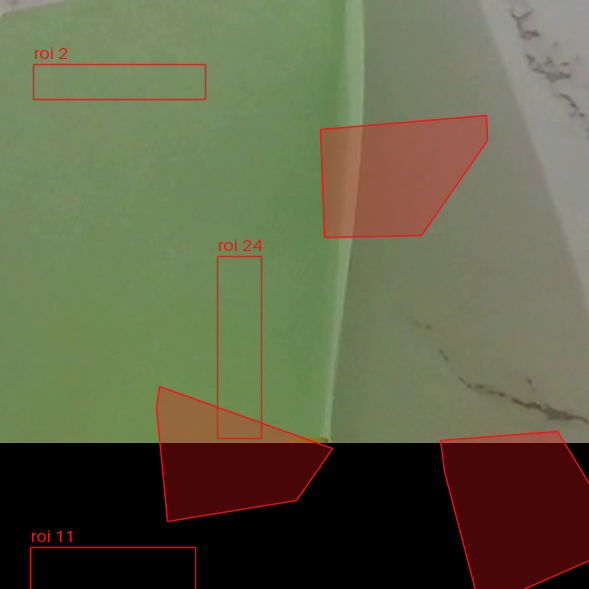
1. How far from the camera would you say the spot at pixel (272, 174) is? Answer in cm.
Approximately 12.4 cm
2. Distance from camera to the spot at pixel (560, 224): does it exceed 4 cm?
Yes
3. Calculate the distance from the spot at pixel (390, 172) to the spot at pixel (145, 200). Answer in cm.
Approximately 4.2 cm
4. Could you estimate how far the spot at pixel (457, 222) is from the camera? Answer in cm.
Approximately 10.7 cm
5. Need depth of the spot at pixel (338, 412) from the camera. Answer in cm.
Approximately 12.1 cm
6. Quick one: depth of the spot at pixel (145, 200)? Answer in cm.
Approximately 12.5 cm
